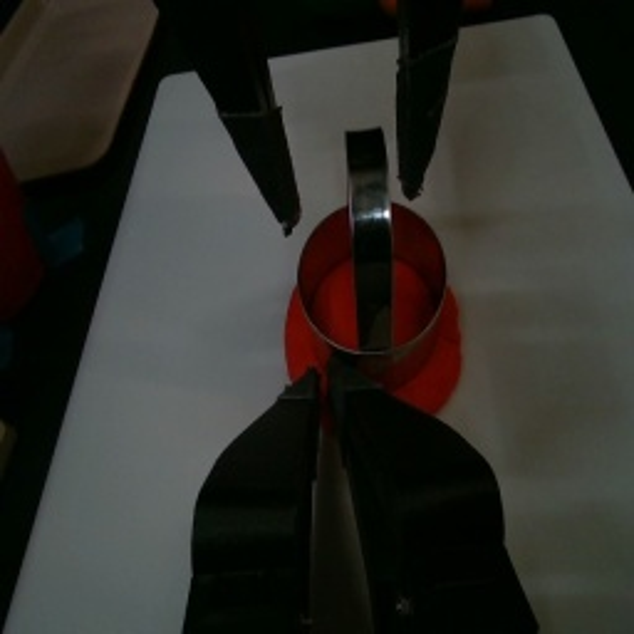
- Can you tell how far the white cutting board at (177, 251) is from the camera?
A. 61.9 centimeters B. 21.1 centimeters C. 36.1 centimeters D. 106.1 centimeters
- B.
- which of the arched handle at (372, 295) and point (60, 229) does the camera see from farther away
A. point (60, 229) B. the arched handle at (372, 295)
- A.
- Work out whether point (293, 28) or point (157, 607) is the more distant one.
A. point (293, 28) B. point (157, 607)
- A.
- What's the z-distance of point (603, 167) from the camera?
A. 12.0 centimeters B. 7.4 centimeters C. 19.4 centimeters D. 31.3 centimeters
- C.
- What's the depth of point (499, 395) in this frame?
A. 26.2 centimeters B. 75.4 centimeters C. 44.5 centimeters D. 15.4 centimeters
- D.
